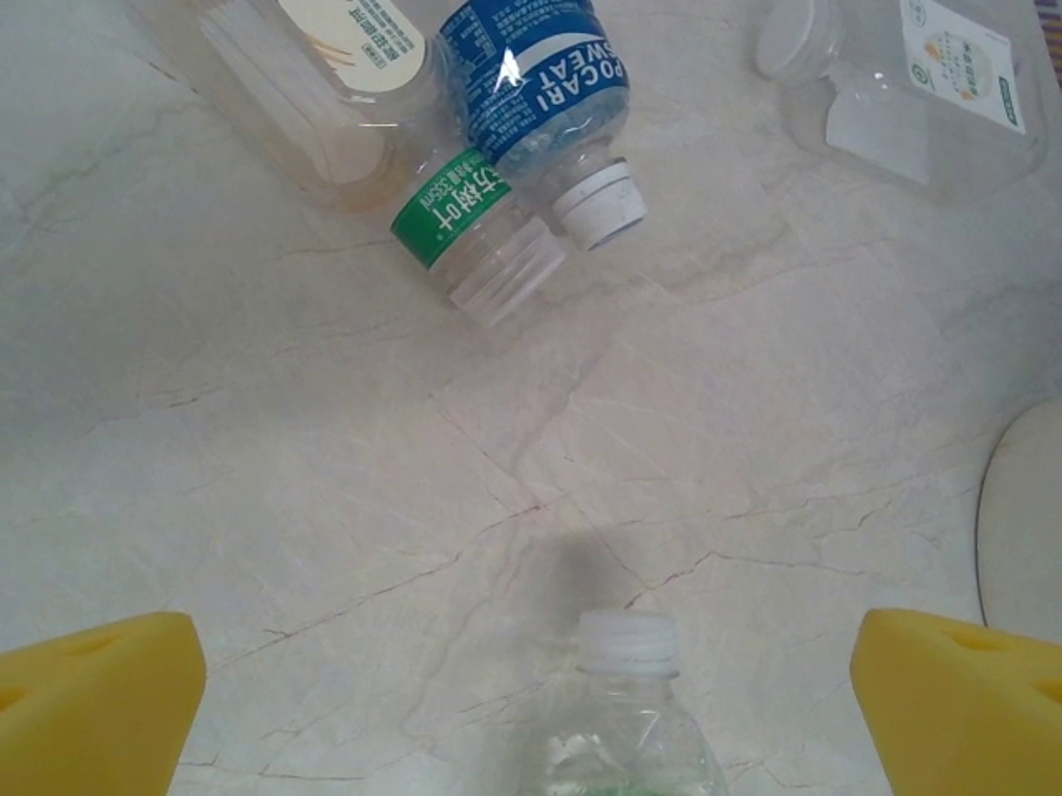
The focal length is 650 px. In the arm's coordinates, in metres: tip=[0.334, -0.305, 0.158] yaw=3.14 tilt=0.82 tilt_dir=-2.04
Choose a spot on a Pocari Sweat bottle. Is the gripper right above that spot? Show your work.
Pocari Sweat bottle: pixel (540, 75)
Going straight down, the gripper lands at: (345, 604)
Error right in the picture ~ 0.043 m
Error up in the picture ~ 0.171 m
Picture right, in the arm's axes = (cos(yaw), sin(yaw)) = (cos(3.14), sin(3.14)) = (-1.000, 0.002)
Picture up, in the arm's axes = (-sin(yaw), cos(yaw)) = (-0.002, -1.000)
Move = error right * picture right + error up * picture up = 0.043 * (-1.000, 0.002) + 0.171 * (-0.002, -1.000) = (-0.043, -0.171) m
Goal = tip + move = (0.334, -0.305) + (-0.043, -0.171) = (0.291, -0.476) m
Distance to move = sqrt((-0.043)**2 + (-0.171)**2) = 0.176 m
Lined up (within 0.02 m)? 0.176 >= 0.02, so no
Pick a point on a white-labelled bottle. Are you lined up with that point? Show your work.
White-labelled bottle: pixel (916, 92)
Going straight down, the gripper lands at: (345, 604)
Error right in the picture ~ 0.242 m
Error up in the picture ~ 0.230 m
Picture right, in the arm's axes = (cos(yaw), sin(yaw)) = (cos(3.14), sin(3.14)) = (-1.000, 0.002)
Picture up, in the arm's axes = (-sin(yaw), cos(yaw)) = (-0.002, -1.000)
Move = error right * picture right + error up * picture up = 0.242 * (-1.000, 0.002) + 0.230 * (-0.002, -1.000) = (-0.242, -0.230) m
Goal = tip + move = (0.334, -0.305) + (-0.242, -0.230) = (0.092, -0.535) m
Distance to move = sqrt((-0.242)**2 + (-0.230)**2) = 0.334 m
Lined up (within 0.02 m)? 0.334 >= 0.02, so no
